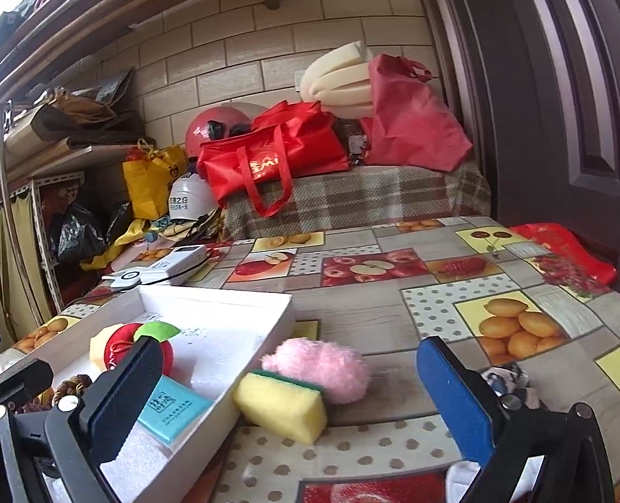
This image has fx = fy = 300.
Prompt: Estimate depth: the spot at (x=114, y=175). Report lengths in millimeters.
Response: About 1109mm.

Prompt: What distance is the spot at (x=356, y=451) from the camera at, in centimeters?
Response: Somewhere near 17.0cm.

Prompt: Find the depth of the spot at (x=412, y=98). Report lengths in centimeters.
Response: Roughly 69.7cm.

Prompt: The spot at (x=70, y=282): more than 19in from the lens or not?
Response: yes

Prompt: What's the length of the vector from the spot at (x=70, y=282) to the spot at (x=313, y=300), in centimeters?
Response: About 112.7cm, straight-line.

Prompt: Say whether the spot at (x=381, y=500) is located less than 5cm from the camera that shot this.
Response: no

